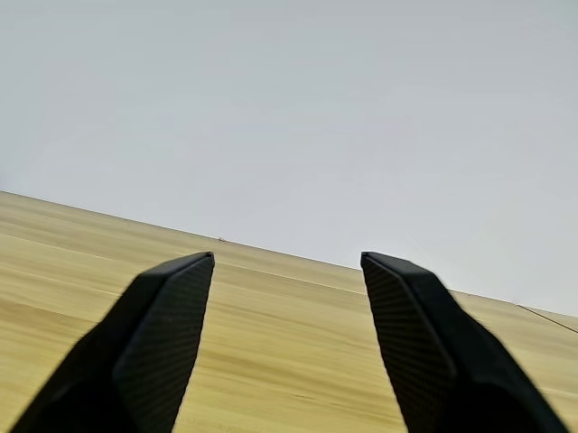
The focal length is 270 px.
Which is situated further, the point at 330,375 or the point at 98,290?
the point at 98,290

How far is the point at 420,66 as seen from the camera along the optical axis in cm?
64.2

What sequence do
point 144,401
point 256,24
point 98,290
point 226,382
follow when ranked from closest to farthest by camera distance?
point 144,401 < point 226,382 < point 98,290 < point 256,24

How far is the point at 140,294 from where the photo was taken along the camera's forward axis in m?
0.07

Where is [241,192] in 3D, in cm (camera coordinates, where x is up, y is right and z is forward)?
(10.9, -12.6, 72.6)

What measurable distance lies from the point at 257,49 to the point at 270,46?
31mm

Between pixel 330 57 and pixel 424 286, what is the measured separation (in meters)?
0.72

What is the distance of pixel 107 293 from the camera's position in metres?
0.34

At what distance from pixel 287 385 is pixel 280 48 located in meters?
0.70

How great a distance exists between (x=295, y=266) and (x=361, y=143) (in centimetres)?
34.5

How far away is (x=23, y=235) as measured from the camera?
47.9 centimetres

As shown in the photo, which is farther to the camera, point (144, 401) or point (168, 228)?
point (168, 228)

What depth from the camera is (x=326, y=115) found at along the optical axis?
673mm

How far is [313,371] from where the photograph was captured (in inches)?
10.98

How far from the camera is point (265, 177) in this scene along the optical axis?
0.71 metres

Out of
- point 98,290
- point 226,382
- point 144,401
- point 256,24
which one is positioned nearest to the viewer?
point 144,401

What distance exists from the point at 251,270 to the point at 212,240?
9.23 inches

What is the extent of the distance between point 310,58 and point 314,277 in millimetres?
514

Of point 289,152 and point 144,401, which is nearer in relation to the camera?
point 144,401

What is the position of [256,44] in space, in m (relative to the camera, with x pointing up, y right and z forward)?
(0.448, -0.078, 0.650)

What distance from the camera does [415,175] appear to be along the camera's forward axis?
0.69m

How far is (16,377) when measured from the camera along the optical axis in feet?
0.63

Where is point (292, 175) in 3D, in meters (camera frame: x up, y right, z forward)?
(0.150, 0.008, 0.707)
